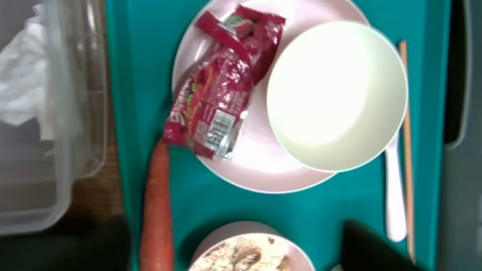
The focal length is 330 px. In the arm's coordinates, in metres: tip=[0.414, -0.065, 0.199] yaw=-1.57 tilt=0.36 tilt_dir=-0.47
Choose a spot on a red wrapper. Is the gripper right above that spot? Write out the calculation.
Red wrapper: pixel (202, 124)
Where the gripper would land: (199, 127)
Error right in the image ≈ 0.002 m
Error up in the image ≈ 0.000 m
Image right, in the arm's axes = (cos(yaw), sin(yaw)) = (cos(-1.57), sin(-1.57)) = (0.001, -1.000)
Image up, in the arm's axes = (-sin(yaw), cos(yaw)) = (1.000, 0.001)
Move = error right * image right + error up * image up = 0.002 * (0.001, -1.000) + 0.000 * (1.000, 0.001) = (0.000, -0.002) m
New position = tip + move = (0.414, -0.065) + (0.000, -0.002) = (0.414, -0.067) m
Length of the move = sqrt(0.000^2 + (-0.002)^2) = 0.002 m
Lined up (within 0.02 m)? 0.002 < 0.02, so yes
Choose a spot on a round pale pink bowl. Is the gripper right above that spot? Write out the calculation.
Round pale pink bowl: pixel (222, 234)
Where the gripper would land: (199, 127)
Error right in the image ≈ 0.020 m
Error up in the image ≈ -0.098 m
Image right, in the arm's axes = (cos(yaw), sin(yaw)) = (cos(-1.57), sin(-1.57)) = (0.001, -1.000)
Image up, in the arm's axes = (-sin(yaw), cos(yaw)) = (1.000, 0.001)
Move = error right * image right + error up * image up = 0.020 * (0.001, -1.000) + (-0.098) * (1.000, 0.001) = (-0.098, -0.020) m
New position = tip + move = (0.414, -0.065) + (-0.098, -0.020) = (0.316, -0.085) m
Length of the move = sqrt((-0.098)^2 + (-0.020)^2) = 0.100 m
Lined up (within 0.02 m)? 0.100 >= 0.02, so no
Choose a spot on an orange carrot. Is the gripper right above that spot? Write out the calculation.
Orange carrot: pixel (158, 248)
Where the gripper would land: (199, 127)
Error right in the image ≈ -0.036 m
Error up in the image ≈ -0.105 m
Image right, in the arm's axes = (cos(yaw), sin(yaw)) = (cos(-1.57), sin(-1.57)) = (0.001, -1.000)
Image up, in the arm's axes = (-sin(yaw), cos(yaw)) = (1.000, 0.001)
Move = error right * image right + error up * image up = -0.036 * (0.001, -1.000) + (-0.105) * (1.000, 0.001) = (-0.105, 0.036) m
New position = tip + move = (0.414, -0.065) + (-0.105, 0.036) = (0.309, -0.029) m
Length of the move = sqrt((-0.105)^2 + 0.036^2) = 0.111 m
Lined up (within 0.02 m)? 0.111 >= 0.02, so no
